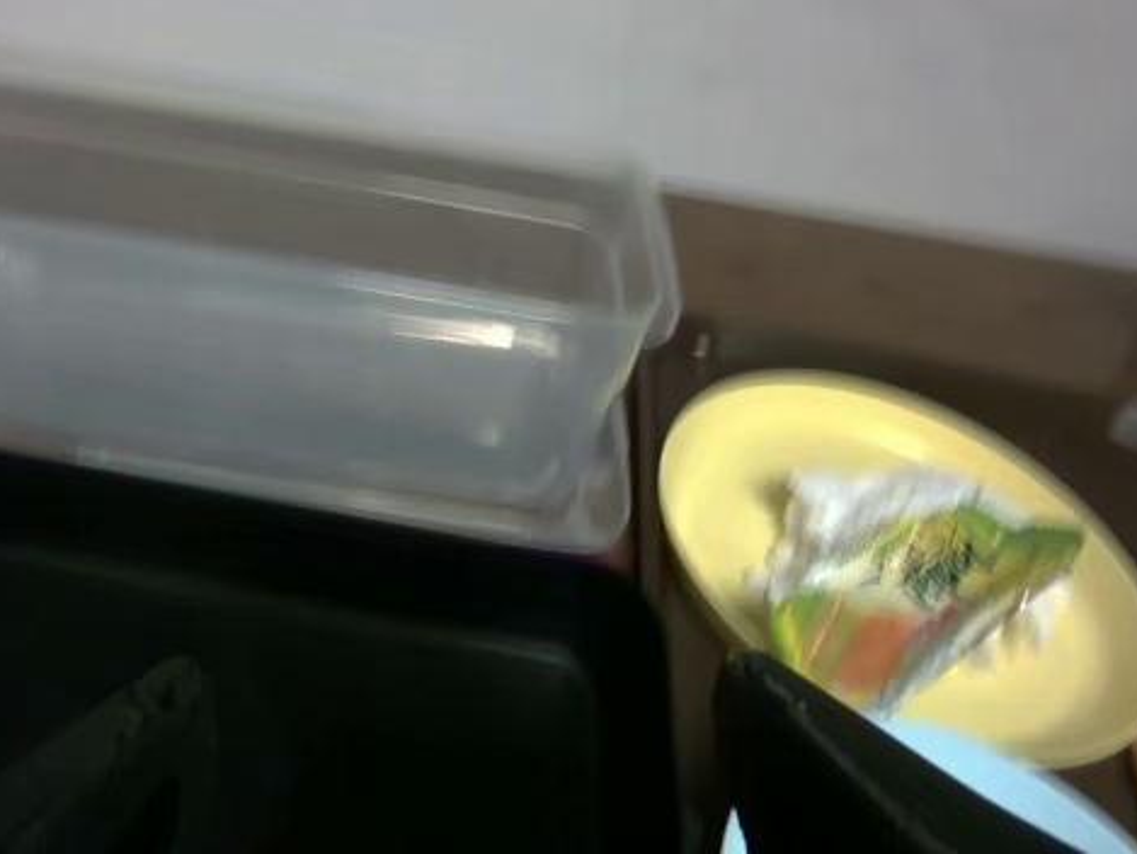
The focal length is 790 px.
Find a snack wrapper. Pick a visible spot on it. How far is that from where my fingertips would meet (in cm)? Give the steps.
Where the fingertips would meet: pixel (451, 697), depth ≈ 9.5 cm
Snack wrapper: pixel (915, 576), depth ≈ 28.1 cm
Forward = object depth - fingertip depth = 28.1 - 9.5 = 18.6 cm
Right of the fingertips ≈ 16.4 cm
Down from the fingertips ≈ 2.3 cm
Distance = sqrt(forward^2 + right^2 + down^2) = sqrt(18.6^2 + 16.4^2 + 2.3^2) = 24.9 cm
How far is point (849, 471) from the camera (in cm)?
35.1
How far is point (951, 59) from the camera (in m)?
0.512
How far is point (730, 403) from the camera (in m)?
0.348
